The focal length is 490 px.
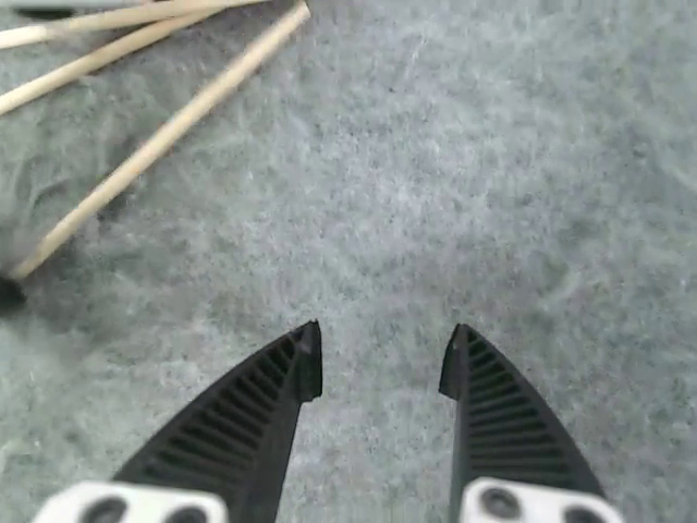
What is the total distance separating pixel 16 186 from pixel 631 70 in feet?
0.748

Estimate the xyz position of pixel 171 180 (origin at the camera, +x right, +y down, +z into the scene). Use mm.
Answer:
(-69, -30, 182)

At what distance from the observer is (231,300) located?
17.4 cm

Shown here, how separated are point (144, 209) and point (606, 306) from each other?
0.540ft

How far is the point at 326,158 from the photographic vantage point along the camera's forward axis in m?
0.177

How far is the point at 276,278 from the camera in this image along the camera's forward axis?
0.571 feet

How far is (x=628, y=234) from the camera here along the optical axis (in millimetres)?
164

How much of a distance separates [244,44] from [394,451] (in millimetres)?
156

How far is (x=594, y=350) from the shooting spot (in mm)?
160

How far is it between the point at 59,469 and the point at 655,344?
206 millimetres

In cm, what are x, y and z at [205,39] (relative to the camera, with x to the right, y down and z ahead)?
(-5.9, -8.5, 18.8)

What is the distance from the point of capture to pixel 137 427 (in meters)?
0.171

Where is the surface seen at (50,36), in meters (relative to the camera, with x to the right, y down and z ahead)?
(-0.122, -0.089, 0.193)

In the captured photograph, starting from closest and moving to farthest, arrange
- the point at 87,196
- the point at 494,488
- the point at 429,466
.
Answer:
the point at 494,488
the point at 429,466
the point at 87,196

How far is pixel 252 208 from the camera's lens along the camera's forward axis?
17.8 cm

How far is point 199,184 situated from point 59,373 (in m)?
0.084

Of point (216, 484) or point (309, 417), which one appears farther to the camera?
point (309, 417)

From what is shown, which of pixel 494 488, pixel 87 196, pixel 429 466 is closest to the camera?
pixel 494 488

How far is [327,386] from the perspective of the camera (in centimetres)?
16.8

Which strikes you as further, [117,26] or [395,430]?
[117,26]

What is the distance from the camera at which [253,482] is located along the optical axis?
0.082 metres

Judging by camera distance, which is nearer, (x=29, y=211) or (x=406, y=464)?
(x=406, y=464)

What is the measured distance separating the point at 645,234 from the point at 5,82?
0.246 metres
